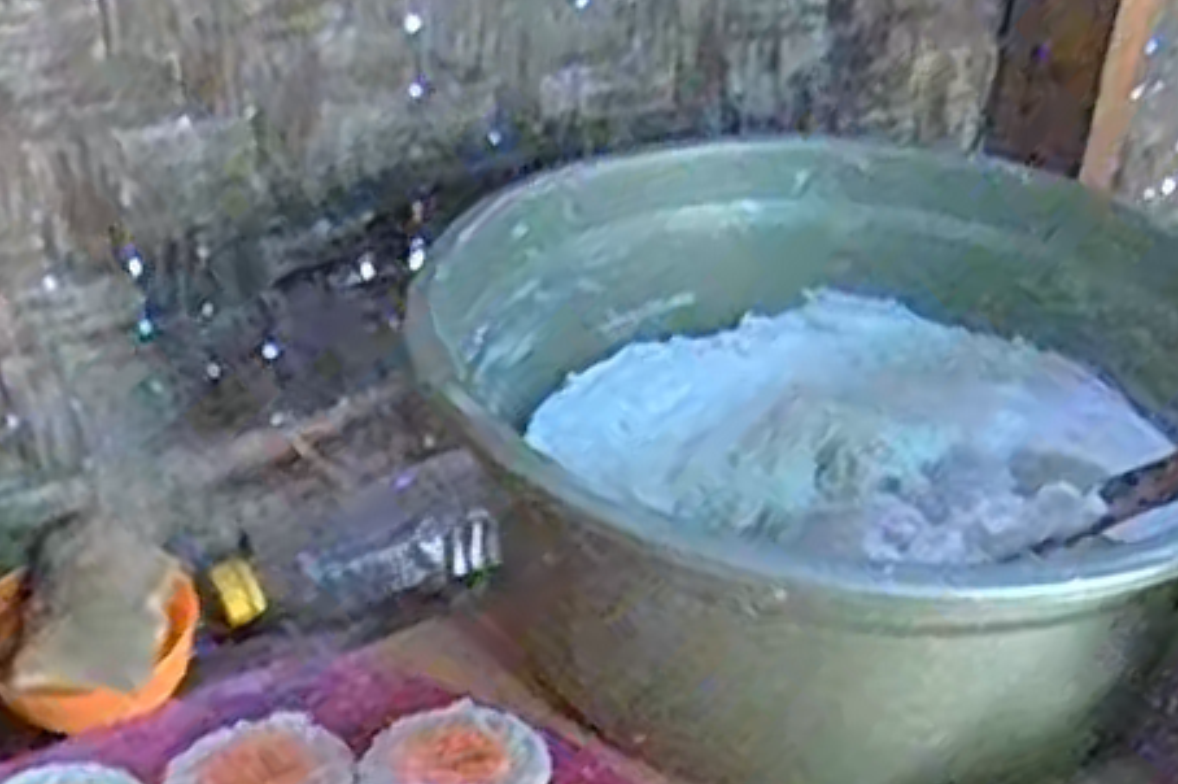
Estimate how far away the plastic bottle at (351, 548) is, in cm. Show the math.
Endpoints: (208, 602), (489, 507)
Real span ~ 17.3 cm
Apparent span = sqrt((489 - 208)**2 + (602 - 507)**2) = 297 px
Focal length ~ 1620 px
Depth = focal length * real span / apparent span = 1620 * 17.3 / 297 = 94.4 cm
